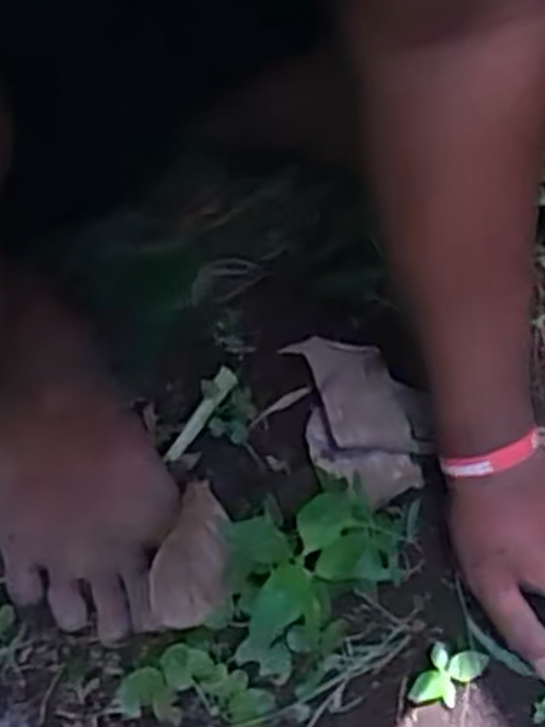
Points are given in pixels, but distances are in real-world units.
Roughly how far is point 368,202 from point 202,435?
0.191 m

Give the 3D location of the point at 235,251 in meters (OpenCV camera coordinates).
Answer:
(-0.023, -0.072, 0.636)

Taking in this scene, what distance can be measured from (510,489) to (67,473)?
0.830 ft

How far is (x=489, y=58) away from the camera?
41.1cm

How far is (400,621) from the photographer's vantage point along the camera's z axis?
1.781 ft

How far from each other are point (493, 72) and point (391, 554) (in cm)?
26.2

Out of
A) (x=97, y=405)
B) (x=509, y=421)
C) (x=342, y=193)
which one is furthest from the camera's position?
(x=342, y=193)

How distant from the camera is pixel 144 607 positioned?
1.821 feet

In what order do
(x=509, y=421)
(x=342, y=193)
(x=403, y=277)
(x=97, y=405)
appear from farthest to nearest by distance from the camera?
(x=342, y=193)
(x=97, y=405)
(x=509, y=421)
(x=403, y=277)

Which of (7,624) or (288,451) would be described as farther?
(288,451)

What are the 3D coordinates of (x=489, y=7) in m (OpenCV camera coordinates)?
(0.089, -0.145, 0.400)

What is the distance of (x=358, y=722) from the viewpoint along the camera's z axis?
0.525 metres

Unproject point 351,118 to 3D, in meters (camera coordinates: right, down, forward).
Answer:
(0.052, -0.158, 0.640)

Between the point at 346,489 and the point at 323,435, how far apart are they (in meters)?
0.041

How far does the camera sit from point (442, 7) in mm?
400

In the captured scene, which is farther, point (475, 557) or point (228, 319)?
point (228, 319)

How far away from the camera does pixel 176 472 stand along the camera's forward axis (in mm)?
597

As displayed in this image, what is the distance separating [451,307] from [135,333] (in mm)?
223

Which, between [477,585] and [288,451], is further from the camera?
[288,451]

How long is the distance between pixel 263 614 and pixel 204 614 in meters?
0.050

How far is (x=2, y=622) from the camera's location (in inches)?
21.28

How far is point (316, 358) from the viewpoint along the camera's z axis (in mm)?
605

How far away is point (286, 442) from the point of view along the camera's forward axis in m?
0.614
